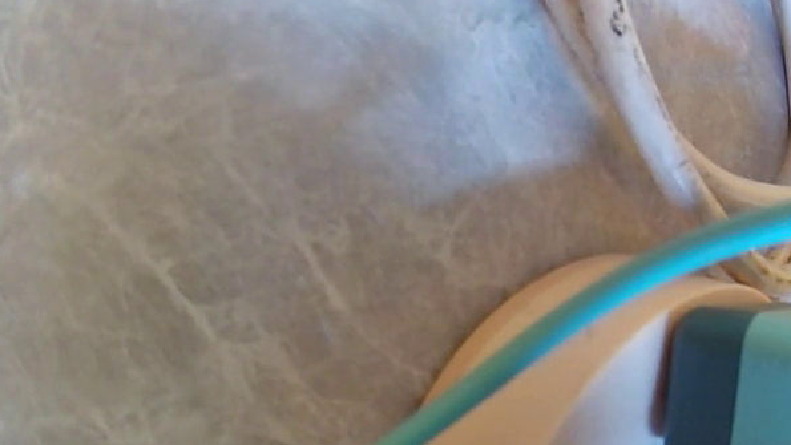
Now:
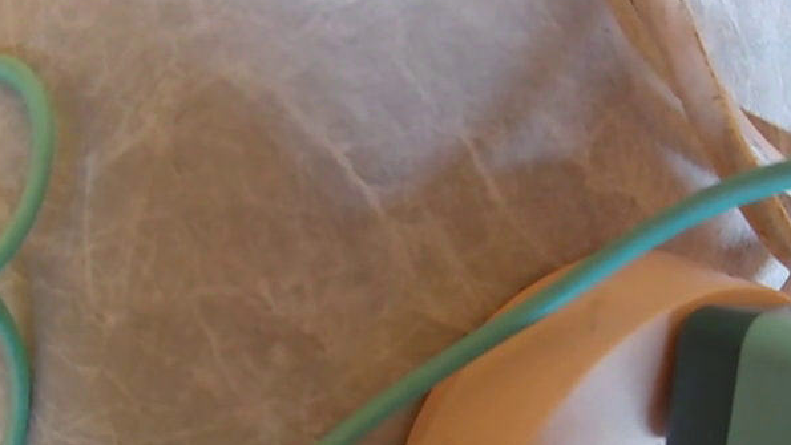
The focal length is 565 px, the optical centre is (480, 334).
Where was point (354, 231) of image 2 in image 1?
[182, 354]
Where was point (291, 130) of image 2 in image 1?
[110, 248]
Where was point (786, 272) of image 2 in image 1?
hidden
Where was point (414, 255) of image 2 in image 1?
[248, 375]
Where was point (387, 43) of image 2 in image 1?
[210, 138]
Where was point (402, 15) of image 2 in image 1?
[227, 102]
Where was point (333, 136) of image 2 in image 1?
[153, 252]
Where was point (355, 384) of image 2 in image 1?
out of view
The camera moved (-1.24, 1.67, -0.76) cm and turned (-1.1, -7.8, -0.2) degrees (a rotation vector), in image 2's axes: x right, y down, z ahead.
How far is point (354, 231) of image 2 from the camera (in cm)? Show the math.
Match in image 1: (182, 354)
Lens distortion: too large to triangulate
Depth ≈ 8.2 cm
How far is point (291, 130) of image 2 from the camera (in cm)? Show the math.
Match in image 1: (110, 248)
Lens distortion: too large to triangulate
Depth ≈ 7.3 cm
